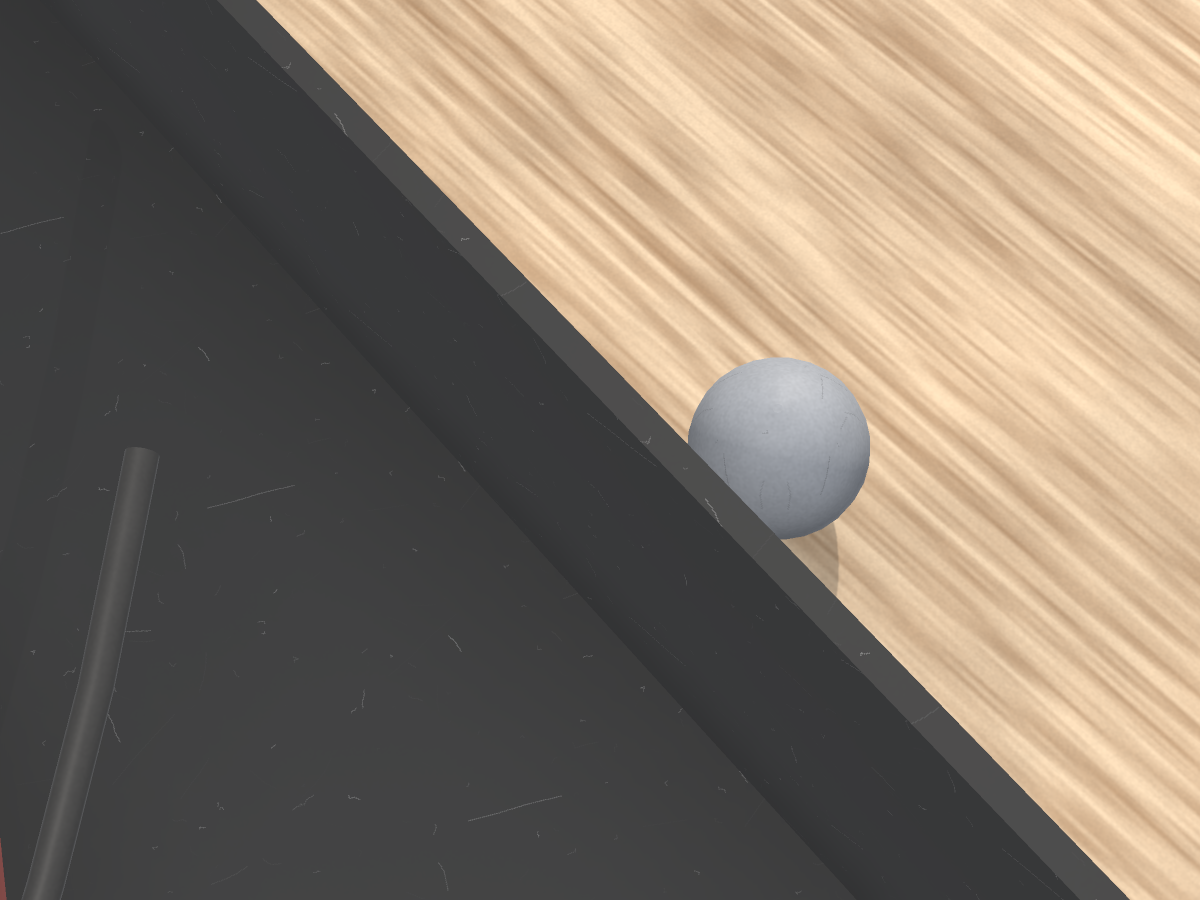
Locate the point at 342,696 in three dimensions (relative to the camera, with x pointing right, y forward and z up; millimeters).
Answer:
(-48, 401, -46)

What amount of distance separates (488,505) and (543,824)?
6.4 cm

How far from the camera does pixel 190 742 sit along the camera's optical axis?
400mm

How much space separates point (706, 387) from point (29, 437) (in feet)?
0.448

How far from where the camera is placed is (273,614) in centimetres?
40.9

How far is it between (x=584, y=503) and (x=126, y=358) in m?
0.133

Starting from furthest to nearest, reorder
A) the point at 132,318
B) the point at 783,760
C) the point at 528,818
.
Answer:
1. the point at 132,318
2. the point at 528,818
3. the point at 783,760

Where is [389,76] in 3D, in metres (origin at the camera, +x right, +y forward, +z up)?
(-0.046, 0.463, 0.081)

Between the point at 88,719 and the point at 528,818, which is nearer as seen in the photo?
the point at 88,719

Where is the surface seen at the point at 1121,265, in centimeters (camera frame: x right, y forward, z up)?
(10.5, 42.9, 3.7)

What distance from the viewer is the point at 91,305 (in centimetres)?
44.1

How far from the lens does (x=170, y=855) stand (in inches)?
15.39

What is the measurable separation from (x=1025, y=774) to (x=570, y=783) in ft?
0.271

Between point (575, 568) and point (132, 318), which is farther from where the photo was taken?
point (132, 318)

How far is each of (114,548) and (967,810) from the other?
16.9cm

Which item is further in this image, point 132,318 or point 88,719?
point 132,318

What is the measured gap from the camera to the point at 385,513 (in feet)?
1.365

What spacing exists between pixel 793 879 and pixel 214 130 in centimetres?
17.5

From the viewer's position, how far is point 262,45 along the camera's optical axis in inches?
12.65

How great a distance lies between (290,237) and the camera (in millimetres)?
410

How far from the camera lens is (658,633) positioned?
14.43 inches

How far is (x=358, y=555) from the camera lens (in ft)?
1.354

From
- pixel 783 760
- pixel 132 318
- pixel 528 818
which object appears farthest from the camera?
pixel 132 318
